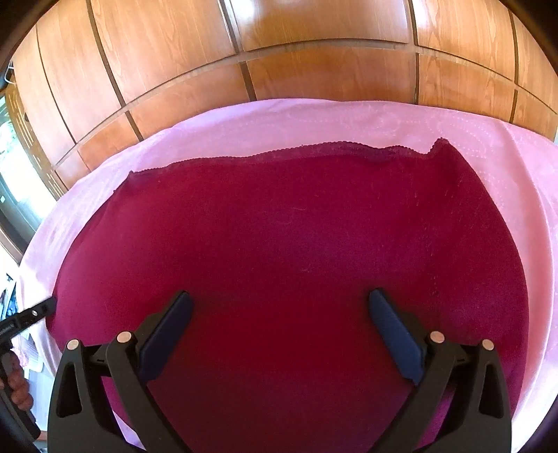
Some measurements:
Pixel (396, 289) closer than 74 mm to the lens? (Y/N) -> N.
Taking 40 mm as the threshold, is pixel (413, 284) beyond it from the camera? (Y/N) -> Y.
Pixel (423, 117) closer than pixel (284, 77)? (Y/N) -> Y.
how far pixel (153, 80) from pixel (284, 77)
Reply in plain English. -> Best guess: 337 mm.
what is distance of pixel (153, 80) to the camera
Reply in plain English. -> I'd say 379 mm.
What distance separates pixel (245, 61) from the camera? Reply in plain English. -> About 352 mm.
